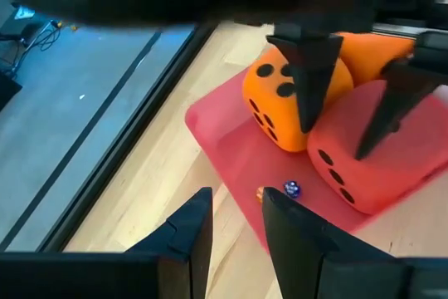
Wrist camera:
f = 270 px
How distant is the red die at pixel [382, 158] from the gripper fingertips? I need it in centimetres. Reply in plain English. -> Distance from the fingertips to the red die at pixel [382, 158]: 14.5 centimetres.
